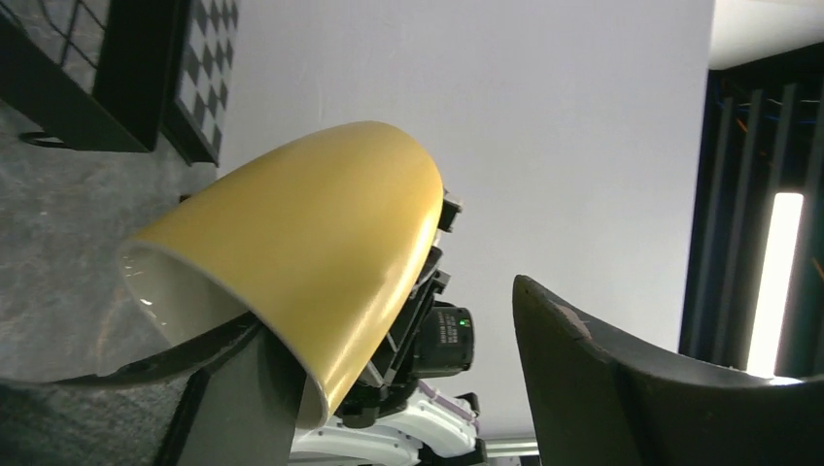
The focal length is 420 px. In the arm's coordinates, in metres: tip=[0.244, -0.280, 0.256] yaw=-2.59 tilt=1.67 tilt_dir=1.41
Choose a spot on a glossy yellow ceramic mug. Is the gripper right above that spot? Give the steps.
Glossy yellow ceramic mug: at (295, 245)
Where the gripper would land: (173, 293)
Gap right in the image ≈ 0.033 m
Gap up in the image ≈ -0.017 m, after correcting for the viewing angle (in raw pixels, the point is above the landing spot)
Image right, in the arm's axes = (cos(yaw), sin(yaw)) = (cos(-2.59), sin(-2.59)) = (-0.852, -0.524)
Image up, in the arm's axes = (-sin(yaw), cos(yaw)) = (0.524, -0.852)
Move = gap right × image right + gap up × image up = 0.033 × (-0.852, -0.524) + (-0.017) × (0.524, -0.852) = (-0.037, -0.003) m
Target = tip + move = (0.244, -0.280) + (-0.037, -0.003) = (0.207, -0.283) m
Length of the move = √((-0.037)² + (-0.003)²) = 0.037 m
Lined up (within 0.02 m)? 0.037 ≥ 0.02, so no
